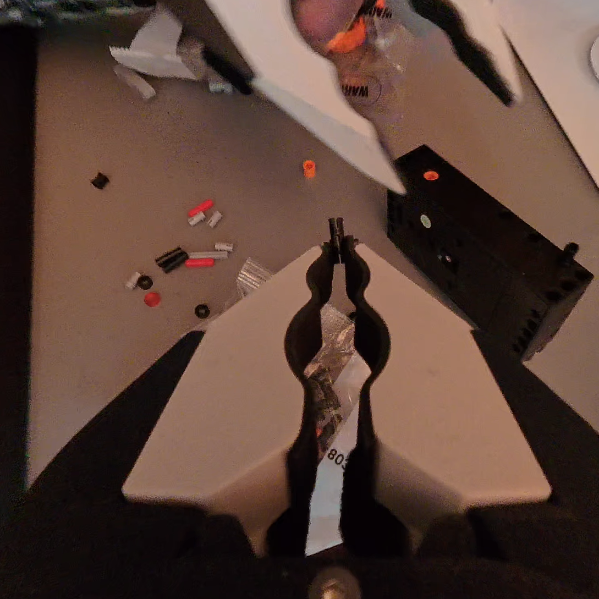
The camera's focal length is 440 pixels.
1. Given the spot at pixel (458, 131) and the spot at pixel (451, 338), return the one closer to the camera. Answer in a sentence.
Comparing the spot at pixel (458, 131) with the spot at pixel (451, 338), the nearer to the camera is the spot at pixel (451, 338).
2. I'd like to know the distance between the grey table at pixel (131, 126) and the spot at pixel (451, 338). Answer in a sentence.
A straight line from the grey table at pixel (131, 126) to the spot at pixel (451, 338) would be 0.287 meters long.
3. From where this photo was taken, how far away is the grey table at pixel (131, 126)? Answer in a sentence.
The distance from the camera to the grey table at pixel (131, 126) is 0.307 meters.
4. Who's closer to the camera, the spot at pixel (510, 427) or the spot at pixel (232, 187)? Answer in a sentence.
In the comparison between the spot at pixel (510, 427) and the spot at pixel (232, 187), the closer to the camera is the spot at pixel (510, 427).
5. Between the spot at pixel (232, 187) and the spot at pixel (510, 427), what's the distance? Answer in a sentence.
The actual distance between the spot at pixel (232, 187) and the spot at pixel (510, 427) is close to 0.243 meters.
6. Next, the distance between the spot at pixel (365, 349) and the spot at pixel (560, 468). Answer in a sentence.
A straight line from the spot at pixel (365, 349) to the spot at pixel (560, 468) would be 0.051 meters long.
